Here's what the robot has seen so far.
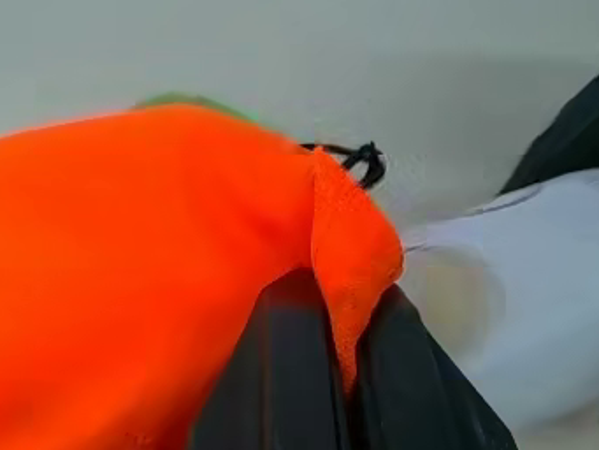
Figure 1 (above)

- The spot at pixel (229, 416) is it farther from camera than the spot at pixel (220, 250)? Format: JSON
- {"estimate": false}
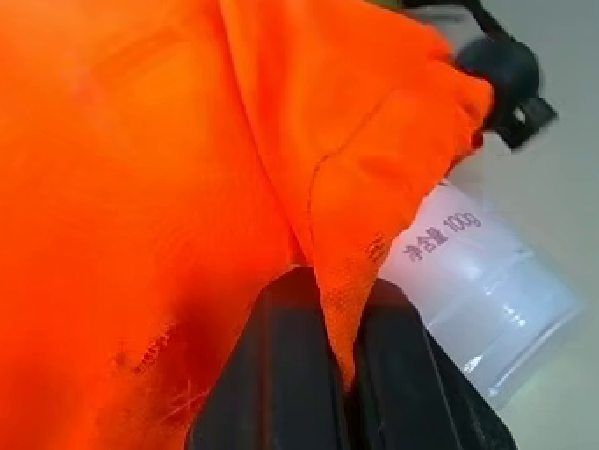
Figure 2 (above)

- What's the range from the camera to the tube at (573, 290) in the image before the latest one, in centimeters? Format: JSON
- {"estimate_cm": 11.0}
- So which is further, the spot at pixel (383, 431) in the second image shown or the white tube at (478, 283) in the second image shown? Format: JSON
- {"estimate": "white tube at (478, 283) in the second image shown"}
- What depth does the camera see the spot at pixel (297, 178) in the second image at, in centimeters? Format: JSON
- {"estimate_cm": 10.0}
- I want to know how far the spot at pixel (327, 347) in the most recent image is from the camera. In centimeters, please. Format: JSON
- {"estimate_cm": 7.3}
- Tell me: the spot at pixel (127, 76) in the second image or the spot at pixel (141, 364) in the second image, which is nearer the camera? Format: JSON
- {"estimate": "spot at pixel (141, 364) in the second image"}
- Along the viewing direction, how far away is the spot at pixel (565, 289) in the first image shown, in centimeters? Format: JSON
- {"estimate_cm": 11.1}
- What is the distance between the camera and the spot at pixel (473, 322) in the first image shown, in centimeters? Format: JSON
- {"estimate_cm": 10.3}
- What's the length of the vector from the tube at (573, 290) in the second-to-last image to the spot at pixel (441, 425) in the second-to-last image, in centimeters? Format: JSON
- {"estimate_cm": 5.4}
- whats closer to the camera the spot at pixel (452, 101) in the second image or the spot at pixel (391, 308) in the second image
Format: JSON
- {"estimate": "spot at pixel (391, 308) in the second image"}
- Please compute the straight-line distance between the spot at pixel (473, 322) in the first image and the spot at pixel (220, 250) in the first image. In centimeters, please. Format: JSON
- {"estimate_cm": 3.8}
